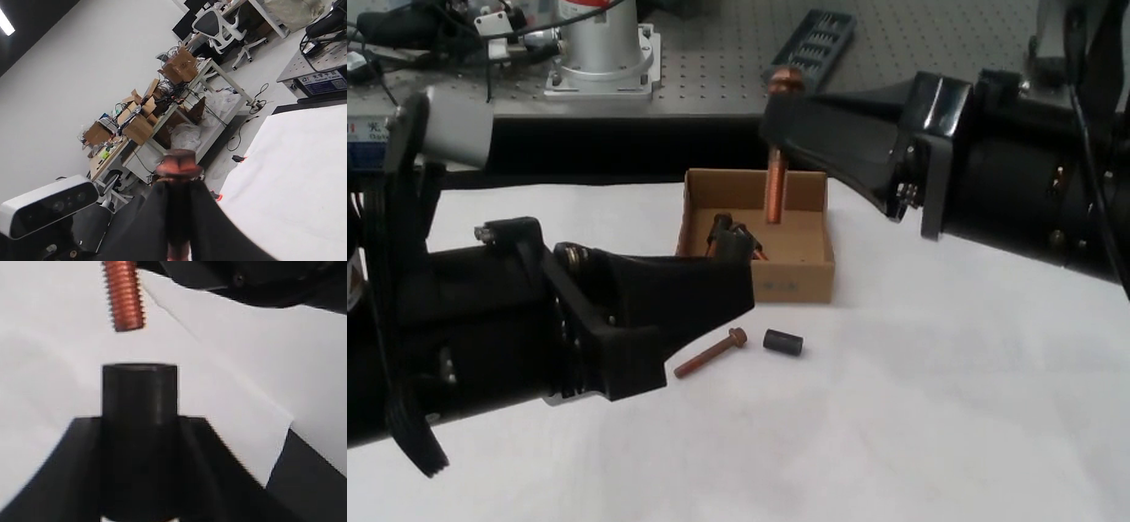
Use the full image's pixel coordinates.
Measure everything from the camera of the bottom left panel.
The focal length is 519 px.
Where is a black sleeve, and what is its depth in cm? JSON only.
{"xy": [139, 403], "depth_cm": 10.6}
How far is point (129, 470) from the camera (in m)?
0.104
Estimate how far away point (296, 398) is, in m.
0.722
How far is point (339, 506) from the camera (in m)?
0.653
